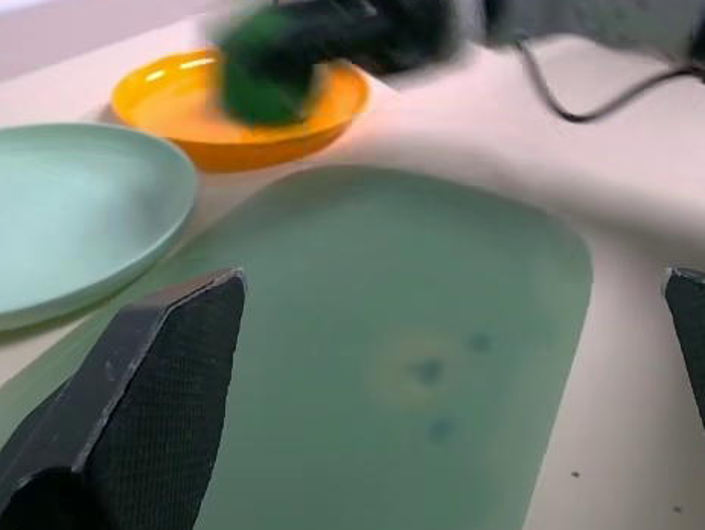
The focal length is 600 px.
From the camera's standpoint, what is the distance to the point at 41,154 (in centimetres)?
40.7

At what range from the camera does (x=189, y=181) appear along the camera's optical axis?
0.360m

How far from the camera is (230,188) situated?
393mm

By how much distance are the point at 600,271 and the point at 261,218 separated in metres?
0.196

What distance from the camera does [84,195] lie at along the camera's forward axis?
377 millimetres

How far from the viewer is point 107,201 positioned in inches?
14.59

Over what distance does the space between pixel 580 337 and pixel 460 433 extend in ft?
0.276

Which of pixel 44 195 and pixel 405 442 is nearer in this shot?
pixel 405 442

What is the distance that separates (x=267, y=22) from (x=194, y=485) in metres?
0.232

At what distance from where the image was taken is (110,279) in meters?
0.295

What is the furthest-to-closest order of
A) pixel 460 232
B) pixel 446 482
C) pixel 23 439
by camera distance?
pixel 460 232
pixel 446 482
pixel 23 439

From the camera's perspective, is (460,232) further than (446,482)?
Yes

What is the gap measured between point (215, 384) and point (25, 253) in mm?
289

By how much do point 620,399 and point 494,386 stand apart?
55 millimetres

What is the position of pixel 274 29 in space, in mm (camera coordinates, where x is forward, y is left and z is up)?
(266, 34, 105)

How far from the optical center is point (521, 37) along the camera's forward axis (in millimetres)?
326

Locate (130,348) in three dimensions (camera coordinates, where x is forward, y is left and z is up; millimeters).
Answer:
(71, 25, -9)

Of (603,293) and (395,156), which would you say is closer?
(603,293)

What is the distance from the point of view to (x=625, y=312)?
29.4cm

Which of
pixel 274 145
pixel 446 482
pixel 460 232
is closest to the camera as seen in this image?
pixel 446 482

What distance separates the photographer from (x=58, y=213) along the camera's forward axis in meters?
0.361

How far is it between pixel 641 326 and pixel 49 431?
28.3 cm

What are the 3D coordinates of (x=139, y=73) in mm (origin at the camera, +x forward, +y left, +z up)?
(502, 175, 158)
